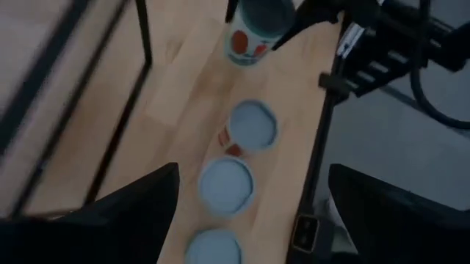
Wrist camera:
Q: To get the black bar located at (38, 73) centred in the shot as soon as possible, should the camera turn left or right?
A: left
Q: Suppose the picture were reflected as in a mirror. Where would the black bar sit relative to the gripper, right or left?
A: right
